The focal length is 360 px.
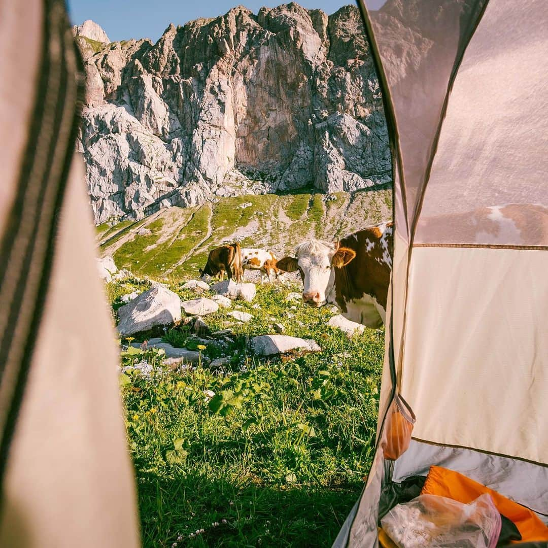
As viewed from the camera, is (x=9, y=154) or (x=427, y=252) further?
(x=427, y=252)

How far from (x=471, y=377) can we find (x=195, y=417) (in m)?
2.62

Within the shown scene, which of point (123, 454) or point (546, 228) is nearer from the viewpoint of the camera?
point (123, 454)

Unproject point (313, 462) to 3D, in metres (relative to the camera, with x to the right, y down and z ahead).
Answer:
(0.36, 1.68, 3.18)

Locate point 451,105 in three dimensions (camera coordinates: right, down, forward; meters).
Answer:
(1.34, -1.27, 2.68)

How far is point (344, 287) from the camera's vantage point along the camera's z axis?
5.87m

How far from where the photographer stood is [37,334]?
0.42 meters

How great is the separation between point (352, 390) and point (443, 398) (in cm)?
139

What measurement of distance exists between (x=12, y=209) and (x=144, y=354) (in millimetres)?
5084

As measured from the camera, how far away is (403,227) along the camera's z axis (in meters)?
2.23

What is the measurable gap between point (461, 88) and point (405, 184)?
108 centimetres

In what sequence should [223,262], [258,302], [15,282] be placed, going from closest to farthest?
1. [15,282]
2. [258,302]
3. [223,262]

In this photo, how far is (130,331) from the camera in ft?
20.6

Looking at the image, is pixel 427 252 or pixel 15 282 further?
pixel 427 252

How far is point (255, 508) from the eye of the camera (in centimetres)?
263

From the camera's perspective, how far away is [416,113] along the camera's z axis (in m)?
2.08

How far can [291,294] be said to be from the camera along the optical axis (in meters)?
10.5

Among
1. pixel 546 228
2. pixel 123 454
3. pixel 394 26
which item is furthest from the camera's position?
pixel 546 228

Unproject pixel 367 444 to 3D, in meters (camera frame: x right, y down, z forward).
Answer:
(0.89, 1.62, 3.38)

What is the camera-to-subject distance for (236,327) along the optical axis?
7066 mm

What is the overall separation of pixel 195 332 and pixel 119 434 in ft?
20.6

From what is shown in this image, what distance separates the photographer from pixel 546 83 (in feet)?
8.59

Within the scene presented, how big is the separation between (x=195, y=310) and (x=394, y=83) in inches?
250
